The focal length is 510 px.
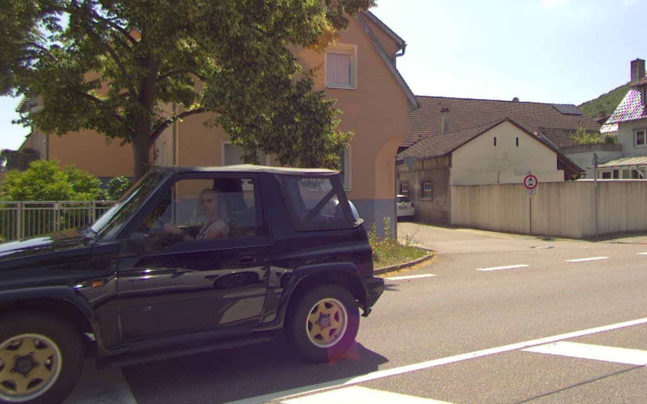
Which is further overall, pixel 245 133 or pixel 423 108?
pixel 423 108

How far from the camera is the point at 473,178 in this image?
26.9m

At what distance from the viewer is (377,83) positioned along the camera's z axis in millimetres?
17060

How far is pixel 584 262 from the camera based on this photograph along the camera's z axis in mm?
10611

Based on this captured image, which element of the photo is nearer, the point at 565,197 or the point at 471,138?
the point at 565,197

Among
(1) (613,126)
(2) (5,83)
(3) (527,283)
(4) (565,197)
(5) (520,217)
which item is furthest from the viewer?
(1) (613,126)

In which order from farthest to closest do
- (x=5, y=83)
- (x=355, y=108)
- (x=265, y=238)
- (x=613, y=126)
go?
(x=613, y=126), (x=355, y=108), (x=5, y=83), (x=265, y=238)

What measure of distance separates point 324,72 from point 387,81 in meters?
2.17

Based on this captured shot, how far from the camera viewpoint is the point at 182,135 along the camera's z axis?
15.6m

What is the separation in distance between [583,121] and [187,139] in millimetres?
40564

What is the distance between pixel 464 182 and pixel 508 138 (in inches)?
184

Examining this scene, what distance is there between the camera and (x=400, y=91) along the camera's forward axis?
17.3 m

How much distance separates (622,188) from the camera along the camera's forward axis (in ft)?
61.9

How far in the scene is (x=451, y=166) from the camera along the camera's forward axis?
26574 millimetres

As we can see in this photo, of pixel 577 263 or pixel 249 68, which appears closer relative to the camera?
pixel 249 68

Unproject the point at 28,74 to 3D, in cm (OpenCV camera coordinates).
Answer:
(-504, -210, 897)

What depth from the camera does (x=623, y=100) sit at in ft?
121

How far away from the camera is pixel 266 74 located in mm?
8971

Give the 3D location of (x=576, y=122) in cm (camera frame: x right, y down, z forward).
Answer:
(1912, -572, 3704)

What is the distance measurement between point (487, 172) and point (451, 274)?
19530 mm

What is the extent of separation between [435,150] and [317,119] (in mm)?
17277

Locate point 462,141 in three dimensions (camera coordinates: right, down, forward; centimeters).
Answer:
(745, -311, 2670)

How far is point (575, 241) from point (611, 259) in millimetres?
4757
